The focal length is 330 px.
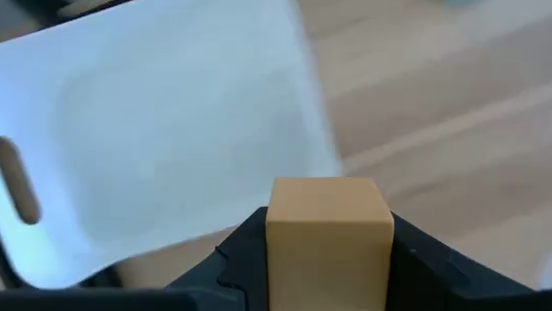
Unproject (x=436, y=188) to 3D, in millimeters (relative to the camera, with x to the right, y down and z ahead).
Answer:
(129, 27, 261)

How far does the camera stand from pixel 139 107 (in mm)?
256

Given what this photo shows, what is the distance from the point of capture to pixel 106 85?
9.76 inches

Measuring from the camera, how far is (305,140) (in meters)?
0.26

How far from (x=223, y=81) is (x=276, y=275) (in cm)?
19.3

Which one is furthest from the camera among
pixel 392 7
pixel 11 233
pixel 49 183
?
pixel 392 7

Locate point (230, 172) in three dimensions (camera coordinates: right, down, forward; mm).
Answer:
(-35, 13, 261)

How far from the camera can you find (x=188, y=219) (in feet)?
0.86

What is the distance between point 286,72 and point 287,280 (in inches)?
7.69

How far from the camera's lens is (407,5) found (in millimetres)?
252

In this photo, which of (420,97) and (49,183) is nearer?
(49,183)

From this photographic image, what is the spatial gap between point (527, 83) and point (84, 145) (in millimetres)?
345

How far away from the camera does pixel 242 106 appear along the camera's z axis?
25.7cm

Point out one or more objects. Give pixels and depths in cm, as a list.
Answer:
- white tub (132, 133): 25.8 cm
- pale tan wooden block (327, 245): 8.2 cm

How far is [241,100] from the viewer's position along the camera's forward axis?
10.09 inches

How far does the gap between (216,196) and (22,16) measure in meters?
0.20

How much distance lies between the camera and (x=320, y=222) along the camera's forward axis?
0.266ft

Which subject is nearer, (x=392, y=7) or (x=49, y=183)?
(x=49, y=183)
